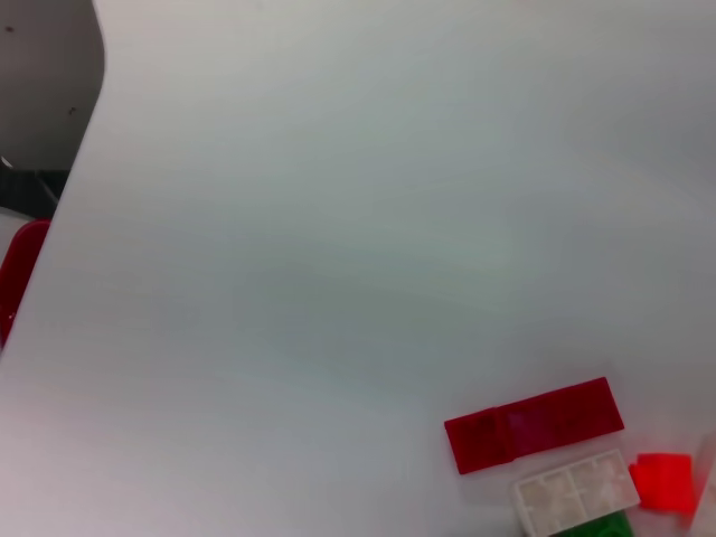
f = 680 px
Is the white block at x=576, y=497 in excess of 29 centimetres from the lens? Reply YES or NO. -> NO
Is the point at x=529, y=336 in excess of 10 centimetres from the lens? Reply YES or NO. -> YES
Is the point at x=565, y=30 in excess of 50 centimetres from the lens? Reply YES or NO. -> NO
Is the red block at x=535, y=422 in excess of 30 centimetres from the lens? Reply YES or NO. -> NO
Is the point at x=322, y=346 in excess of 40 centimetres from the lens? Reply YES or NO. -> NO
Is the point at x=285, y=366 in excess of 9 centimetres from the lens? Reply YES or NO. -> YES
